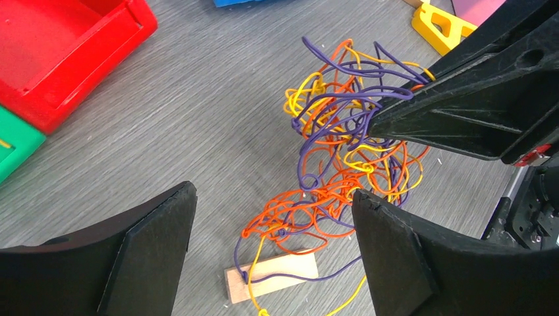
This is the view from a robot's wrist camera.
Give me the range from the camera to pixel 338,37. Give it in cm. 33.5 centimeters
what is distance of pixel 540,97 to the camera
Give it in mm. 141 millimeters
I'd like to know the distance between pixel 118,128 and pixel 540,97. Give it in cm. 27.5 centimeters
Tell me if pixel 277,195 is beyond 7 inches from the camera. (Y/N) Y
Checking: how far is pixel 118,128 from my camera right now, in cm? 22.9 centimeters
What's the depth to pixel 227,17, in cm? 29.0 centimeters
